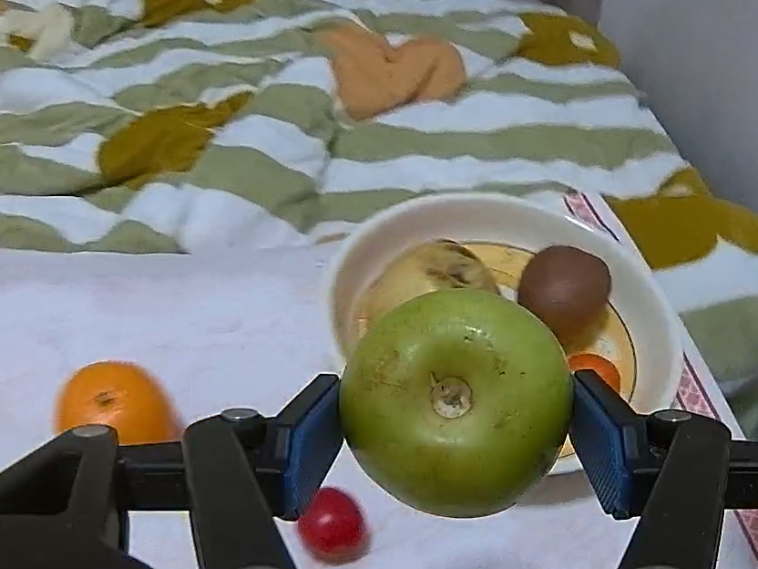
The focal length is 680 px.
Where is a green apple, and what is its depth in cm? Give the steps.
Location: (455, 398)
Endpoints: (405, 503), (507, 299)
Apparent span = √((507 - 405)² + (503 - 299)²) = 228 px
Actual span ≈ 4.7 cm
Depth = focal length × actual span / apparent span = 680 × 4.7 / 228 = 14.0 cm
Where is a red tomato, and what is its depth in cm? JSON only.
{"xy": [333, 530], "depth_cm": 26.6}
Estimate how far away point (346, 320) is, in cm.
35.7
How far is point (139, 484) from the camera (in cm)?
9.4
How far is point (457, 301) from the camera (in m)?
0.14
